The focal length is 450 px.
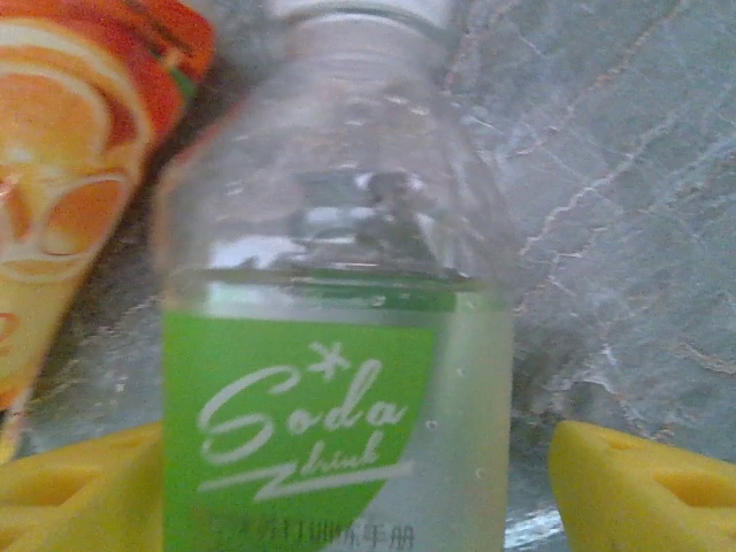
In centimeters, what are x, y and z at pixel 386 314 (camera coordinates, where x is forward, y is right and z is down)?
(6.0, 0.2, 0.6)

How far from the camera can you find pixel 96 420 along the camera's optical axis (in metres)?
0.129

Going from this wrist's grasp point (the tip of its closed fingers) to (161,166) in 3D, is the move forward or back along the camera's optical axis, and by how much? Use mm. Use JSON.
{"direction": "forward", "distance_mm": 28}

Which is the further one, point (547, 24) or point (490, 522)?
point (547, 24)

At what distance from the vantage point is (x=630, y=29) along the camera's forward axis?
105 mm

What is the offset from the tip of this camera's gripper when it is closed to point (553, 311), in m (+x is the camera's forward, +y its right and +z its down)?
(0.017, 0.044, -0.026)

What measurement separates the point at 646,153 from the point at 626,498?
7.8 cm

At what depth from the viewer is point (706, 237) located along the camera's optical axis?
105 millimetres

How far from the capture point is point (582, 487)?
3.18 inches

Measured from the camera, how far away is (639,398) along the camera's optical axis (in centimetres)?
10.9

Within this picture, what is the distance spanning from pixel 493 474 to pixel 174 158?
0.356ft

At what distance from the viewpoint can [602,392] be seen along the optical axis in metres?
0.110

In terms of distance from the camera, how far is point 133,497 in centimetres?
6.9

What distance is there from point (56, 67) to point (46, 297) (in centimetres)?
4.6

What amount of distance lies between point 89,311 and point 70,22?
0.270 ft

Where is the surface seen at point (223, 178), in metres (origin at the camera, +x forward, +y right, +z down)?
(0.077, -0.026, -0.016)

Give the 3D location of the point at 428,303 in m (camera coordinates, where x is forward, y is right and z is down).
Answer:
(0.063, 0.008, 0.004)

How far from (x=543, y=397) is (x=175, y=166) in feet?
0.373

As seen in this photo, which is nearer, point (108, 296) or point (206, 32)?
point (206, 32)

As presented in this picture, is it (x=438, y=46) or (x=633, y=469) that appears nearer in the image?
(x=633, y=469)

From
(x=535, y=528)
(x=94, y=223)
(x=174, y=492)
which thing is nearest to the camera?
(x=174, y=492)

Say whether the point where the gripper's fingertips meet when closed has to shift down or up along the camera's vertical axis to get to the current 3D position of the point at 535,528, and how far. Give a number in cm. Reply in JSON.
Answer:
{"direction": "down", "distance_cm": 3.0}

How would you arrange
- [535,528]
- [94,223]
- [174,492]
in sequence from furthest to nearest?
[535,528] → [94,223] → [174,492]

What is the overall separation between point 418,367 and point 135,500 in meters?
0.050

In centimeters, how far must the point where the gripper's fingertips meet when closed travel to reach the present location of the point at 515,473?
4.4

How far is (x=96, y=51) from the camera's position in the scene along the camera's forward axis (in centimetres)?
7.4

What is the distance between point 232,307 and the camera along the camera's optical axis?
61 millimetres
